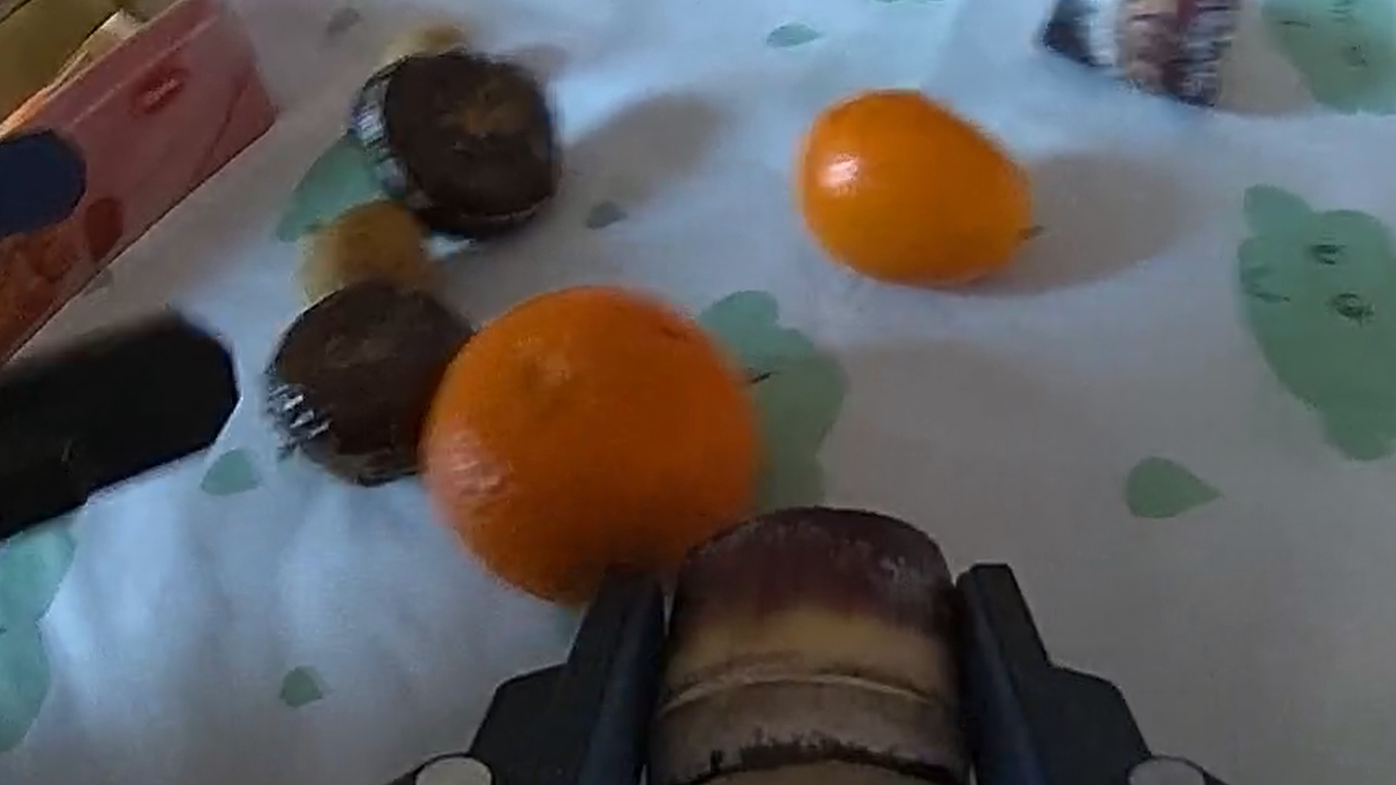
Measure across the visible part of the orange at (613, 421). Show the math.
Real span ≈ 4.4 cm
Endpoints: (457, 535), (717, 346)
Span in the image = √((717 − 457)² + (535 − 346)²) = 321 px
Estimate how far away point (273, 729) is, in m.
0.130
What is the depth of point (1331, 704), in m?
0.117
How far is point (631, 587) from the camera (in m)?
0.110
